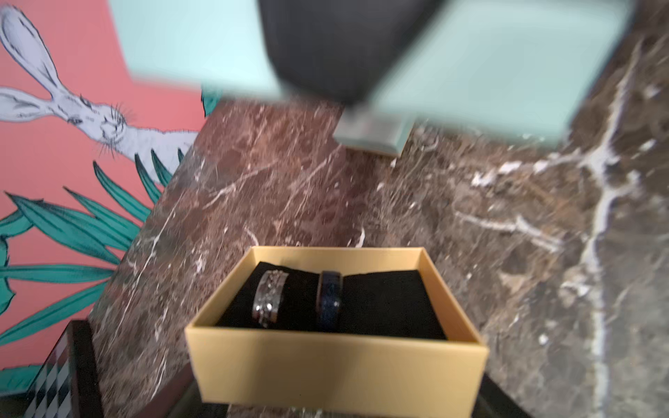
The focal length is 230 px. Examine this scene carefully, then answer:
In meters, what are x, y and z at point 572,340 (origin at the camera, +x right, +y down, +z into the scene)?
(0.155, 0.082, 0.149)

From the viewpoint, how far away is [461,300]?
184mm

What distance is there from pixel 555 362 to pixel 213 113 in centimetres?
60.8

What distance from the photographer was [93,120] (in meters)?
0.425

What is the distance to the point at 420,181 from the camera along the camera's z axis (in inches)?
9.19

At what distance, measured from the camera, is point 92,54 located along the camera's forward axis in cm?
40.0

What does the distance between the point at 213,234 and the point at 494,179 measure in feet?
1.217

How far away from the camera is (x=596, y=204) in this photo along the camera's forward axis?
0.164 meters

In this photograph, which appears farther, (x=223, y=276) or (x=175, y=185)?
(x=175, y=185)

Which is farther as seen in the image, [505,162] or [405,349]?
[505,162]

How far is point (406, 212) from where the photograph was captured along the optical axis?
9.04 inches

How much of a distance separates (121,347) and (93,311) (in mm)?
170

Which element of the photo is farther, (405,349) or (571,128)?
(571,128)

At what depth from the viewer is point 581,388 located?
14.1 centimetres

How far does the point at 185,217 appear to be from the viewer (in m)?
0.428

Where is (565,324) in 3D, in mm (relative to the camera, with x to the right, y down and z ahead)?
(154, 75, 153)

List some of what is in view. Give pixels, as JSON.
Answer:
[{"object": "silver patterned metal band", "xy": [270, 304]}, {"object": "dark blue band", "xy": [329, 305]}]

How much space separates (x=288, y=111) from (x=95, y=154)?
381 mm
